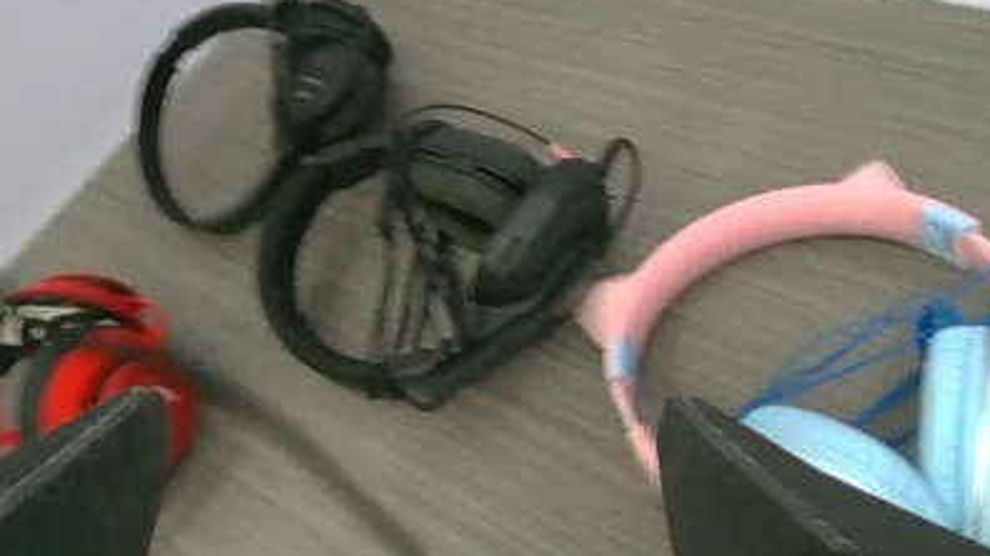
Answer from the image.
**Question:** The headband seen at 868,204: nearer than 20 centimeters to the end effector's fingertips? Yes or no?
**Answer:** no

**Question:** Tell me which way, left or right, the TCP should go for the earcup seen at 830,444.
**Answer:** right

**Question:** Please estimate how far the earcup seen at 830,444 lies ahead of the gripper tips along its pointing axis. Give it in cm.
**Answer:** roughly 10.2 centimeters

